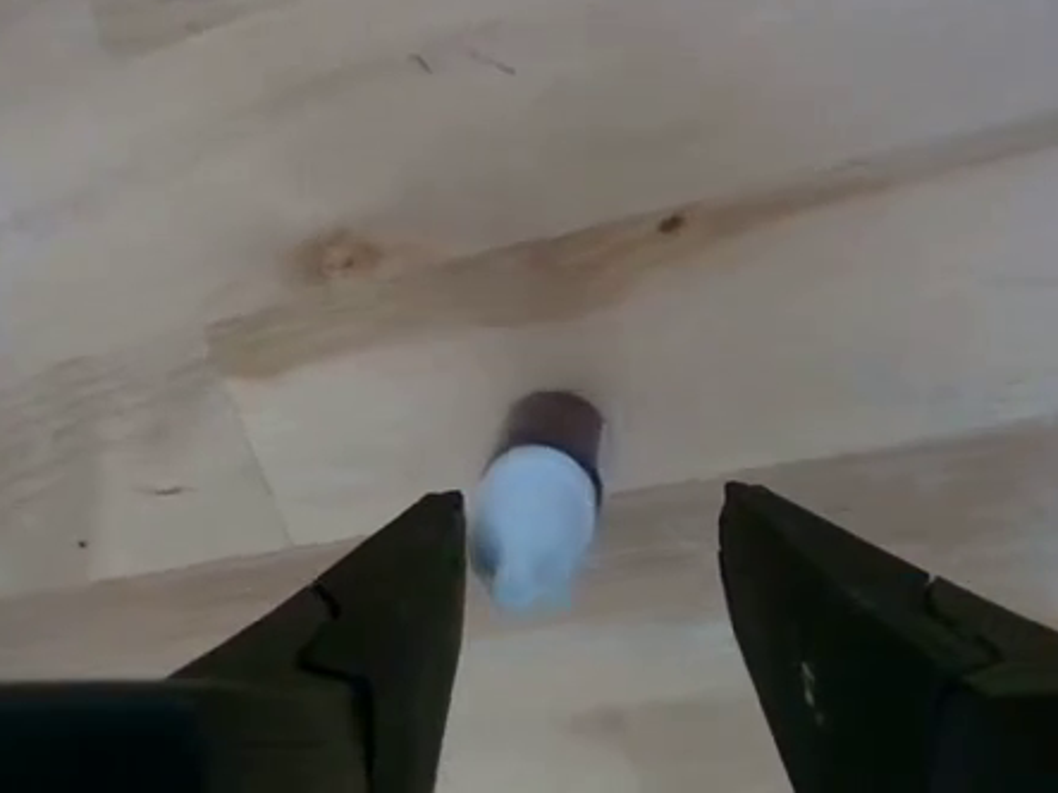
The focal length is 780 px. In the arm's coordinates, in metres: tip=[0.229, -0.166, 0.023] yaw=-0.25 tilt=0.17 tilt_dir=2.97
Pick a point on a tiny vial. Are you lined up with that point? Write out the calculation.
Tiny vial: at (540, 502)
Spot straight below the gripper: (586, 505)
Gap right in the picture ≈ -0.005 m
Gap up in the picture ≈ 0.005 m
Picture right, in the arm's axes = (cos(yaw), sin(yaw)) = (cos(-0.25), sin(-0.25)) = (0.969, -0.247)
Picture up, in the arm's axes = (-sin(yaw), cos(yaw)) = (0.247, 0.969)
Move = gap right · picture right + gap up · picture up = -0.005 · (0.969, -0.247) + 0.005 · (0.247, 0.969) = (-0.004, 0.006) m
Target = tip + move = (0.229, -0.166) + (-0.004, 0.006) = (0.225, -0.160) m
Distance to move = √((-0.004)² + 0.006²) = 0.007 m
Lined up (within 0.02 m)? 0.007 < 0.02, so yes
